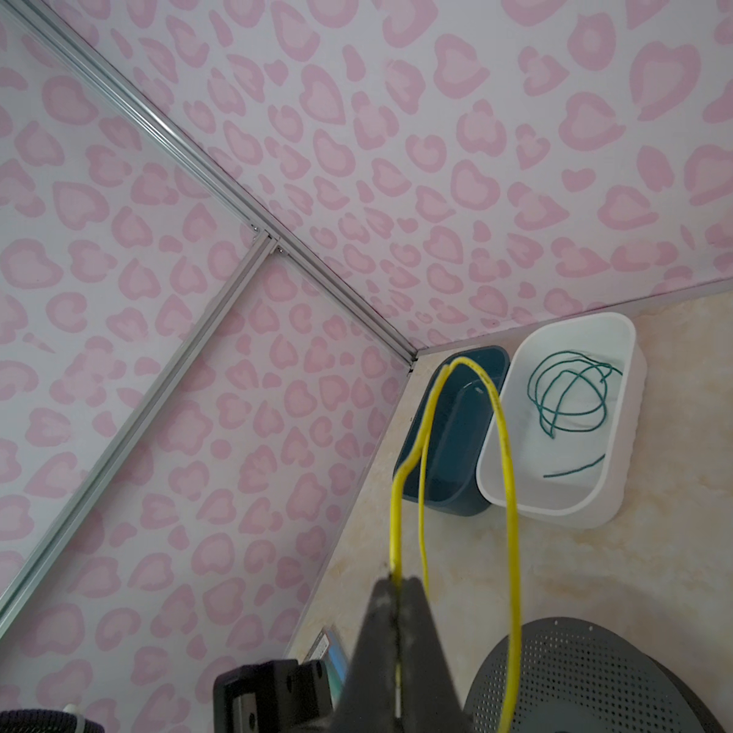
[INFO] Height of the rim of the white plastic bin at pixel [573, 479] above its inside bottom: 6.2 centimetres
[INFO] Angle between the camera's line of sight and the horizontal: 23 degrees
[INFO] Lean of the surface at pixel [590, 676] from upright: 89 degrees
